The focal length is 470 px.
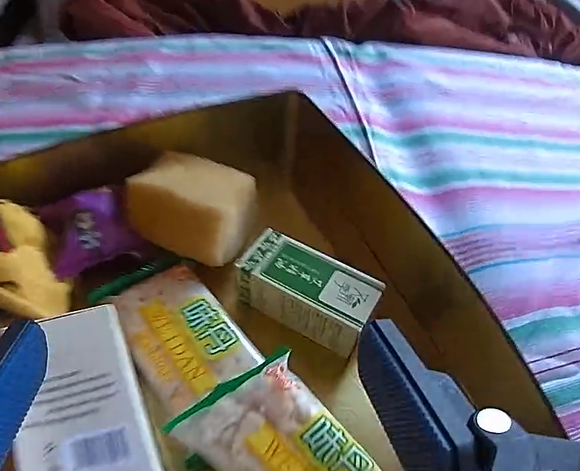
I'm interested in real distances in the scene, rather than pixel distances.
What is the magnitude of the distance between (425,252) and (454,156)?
154 mm

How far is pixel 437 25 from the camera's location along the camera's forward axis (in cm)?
49.8

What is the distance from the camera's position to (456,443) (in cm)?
7.6

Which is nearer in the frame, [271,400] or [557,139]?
[271,400]

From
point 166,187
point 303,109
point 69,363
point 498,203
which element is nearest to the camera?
point 69,363

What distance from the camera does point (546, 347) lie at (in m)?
0.251

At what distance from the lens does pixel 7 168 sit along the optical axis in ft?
0.788

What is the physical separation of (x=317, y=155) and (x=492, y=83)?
277 millimetres

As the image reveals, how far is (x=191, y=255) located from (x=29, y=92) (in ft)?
0.854

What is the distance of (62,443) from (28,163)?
0.175 meters

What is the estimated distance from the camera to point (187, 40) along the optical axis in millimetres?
438

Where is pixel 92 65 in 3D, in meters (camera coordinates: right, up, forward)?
(-0.183, 0.160, 0.394)

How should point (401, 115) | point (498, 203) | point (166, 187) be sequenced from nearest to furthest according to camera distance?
1. point (166, 187)
2. point (498, 203)
3. point (401, 115)

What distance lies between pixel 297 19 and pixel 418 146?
238 millimetres

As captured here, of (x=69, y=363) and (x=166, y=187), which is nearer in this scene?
(x=69, y=363)

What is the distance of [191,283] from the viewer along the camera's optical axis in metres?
0.236

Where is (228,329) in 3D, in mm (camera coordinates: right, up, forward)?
(-28, -45, 218)

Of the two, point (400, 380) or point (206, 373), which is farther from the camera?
point (206, 373)

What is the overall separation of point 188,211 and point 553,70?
0.520 meters

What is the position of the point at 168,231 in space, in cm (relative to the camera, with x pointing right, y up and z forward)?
(-6.4, 0.2, 24.3)

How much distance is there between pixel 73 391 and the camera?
156 mm

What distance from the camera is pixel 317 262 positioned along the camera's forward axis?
23.8 centimetres

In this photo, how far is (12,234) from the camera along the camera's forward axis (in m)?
0.211
